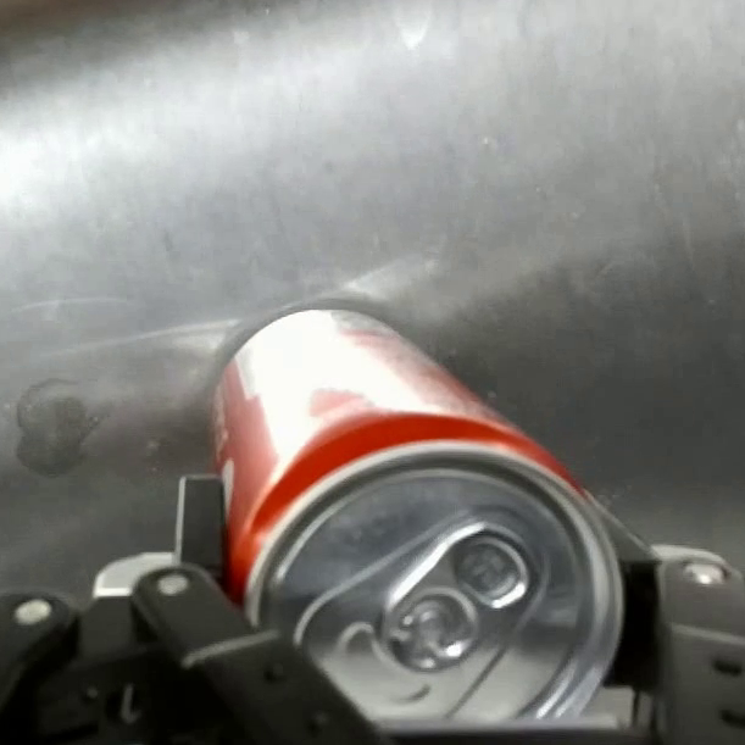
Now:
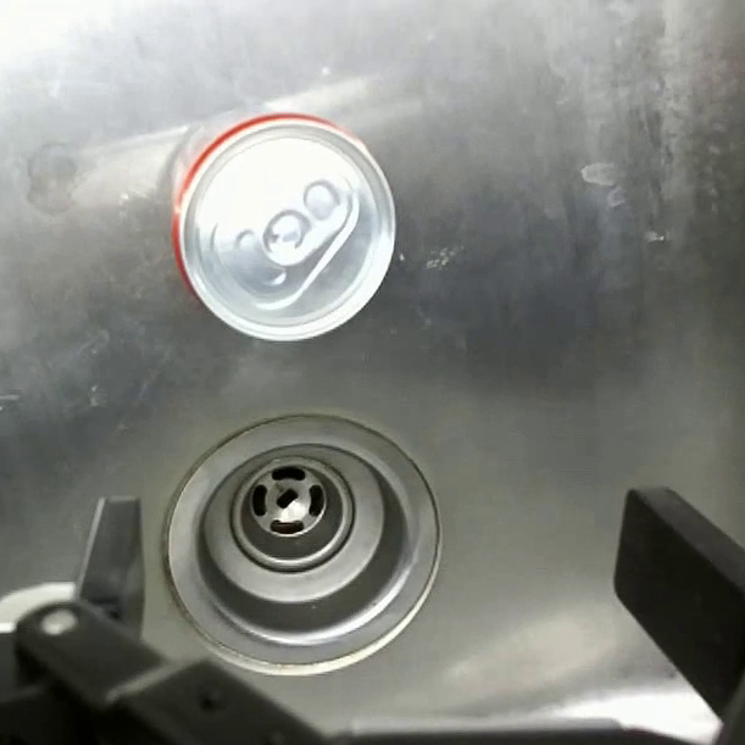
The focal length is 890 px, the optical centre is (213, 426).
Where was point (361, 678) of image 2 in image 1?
out of view
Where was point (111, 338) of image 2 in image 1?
hidden
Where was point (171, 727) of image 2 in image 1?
on the gripper
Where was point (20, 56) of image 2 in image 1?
[1, 268]
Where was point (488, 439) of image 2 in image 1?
hidden
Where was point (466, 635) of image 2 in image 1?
out of view
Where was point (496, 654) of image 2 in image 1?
out of view
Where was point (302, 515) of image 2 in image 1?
out of view
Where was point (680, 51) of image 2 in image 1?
out of view
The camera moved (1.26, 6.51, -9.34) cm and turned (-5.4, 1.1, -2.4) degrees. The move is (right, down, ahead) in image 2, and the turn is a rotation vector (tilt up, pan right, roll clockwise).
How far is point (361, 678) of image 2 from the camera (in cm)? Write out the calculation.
Match in image 1: out of view, so can't triangulate
Estimated depth ≈ 39.5 cm
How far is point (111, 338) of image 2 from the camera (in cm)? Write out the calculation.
Match in image 1: hidden, so can't triangulate
Estimated depth ≈ 33.6 cm
